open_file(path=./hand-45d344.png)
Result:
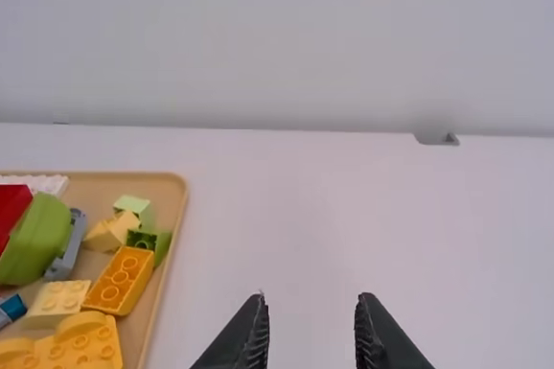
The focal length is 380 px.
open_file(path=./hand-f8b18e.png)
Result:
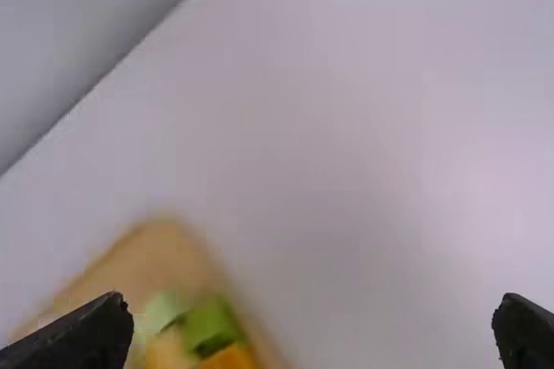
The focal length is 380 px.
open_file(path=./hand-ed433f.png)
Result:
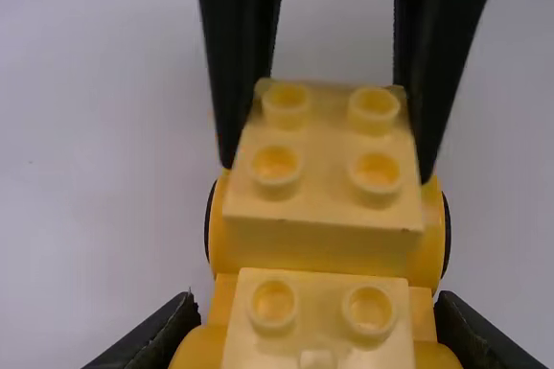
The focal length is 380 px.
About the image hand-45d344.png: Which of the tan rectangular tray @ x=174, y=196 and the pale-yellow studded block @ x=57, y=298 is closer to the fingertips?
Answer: the pale-yellow studded block
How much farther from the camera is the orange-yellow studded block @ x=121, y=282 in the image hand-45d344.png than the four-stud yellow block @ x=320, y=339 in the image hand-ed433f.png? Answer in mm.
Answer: 262 millimeters
